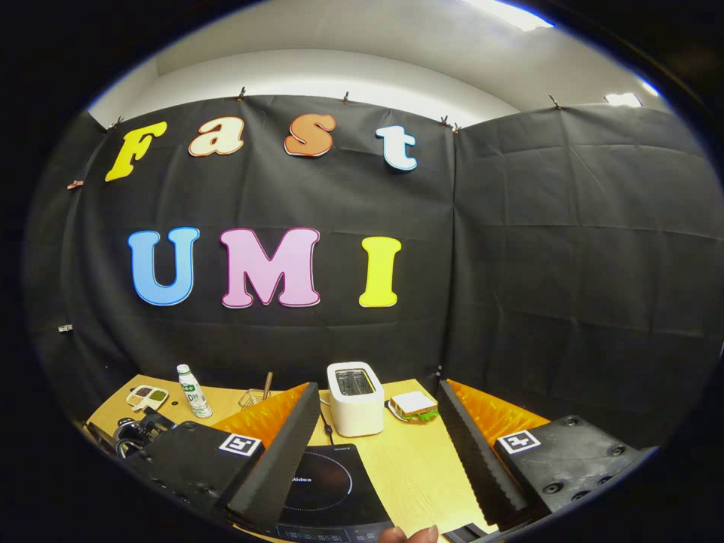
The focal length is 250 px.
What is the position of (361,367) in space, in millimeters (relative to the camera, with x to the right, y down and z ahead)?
(-4, 317, 658)

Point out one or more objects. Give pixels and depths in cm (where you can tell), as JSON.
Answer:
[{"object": "sandwich", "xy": [413, 405], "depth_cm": 57.8}, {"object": "toaster", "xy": [354, 388], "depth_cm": 54.6}, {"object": "cooktop", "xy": [332, 486]}]

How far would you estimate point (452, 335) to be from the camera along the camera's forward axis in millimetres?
1105

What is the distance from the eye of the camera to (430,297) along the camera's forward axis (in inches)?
44.66

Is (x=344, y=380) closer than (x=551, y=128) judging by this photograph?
Yes

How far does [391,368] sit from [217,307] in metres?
0.821

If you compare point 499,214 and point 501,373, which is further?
point 499,214

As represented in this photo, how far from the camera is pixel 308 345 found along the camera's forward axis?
3.076ft

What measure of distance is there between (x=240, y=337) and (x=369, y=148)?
3.830ft

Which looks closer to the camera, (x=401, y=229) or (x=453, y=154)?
(x=401, y=229)

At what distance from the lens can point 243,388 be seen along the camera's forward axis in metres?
0.830

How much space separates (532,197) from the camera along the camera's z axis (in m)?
0.857

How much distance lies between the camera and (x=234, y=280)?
2.818 feet

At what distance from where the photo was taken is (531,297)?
0.819 metres

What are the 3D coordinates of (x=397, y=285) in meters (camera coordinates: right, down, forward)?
(0.157, 0.071, 1.079)

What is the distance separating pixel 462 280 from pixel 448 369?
52.9 cm

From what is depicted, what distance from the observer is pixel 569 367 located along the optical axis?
23.62 inches

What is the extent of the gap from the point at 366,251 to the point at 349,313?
1.010 ft
